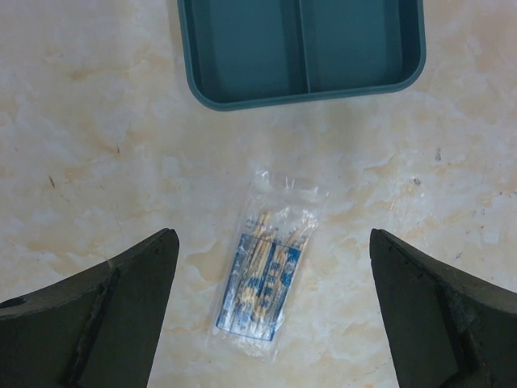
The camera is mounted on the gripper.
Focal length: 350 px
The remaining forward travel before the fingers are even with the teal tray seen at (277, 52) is 15.6 centimeters.
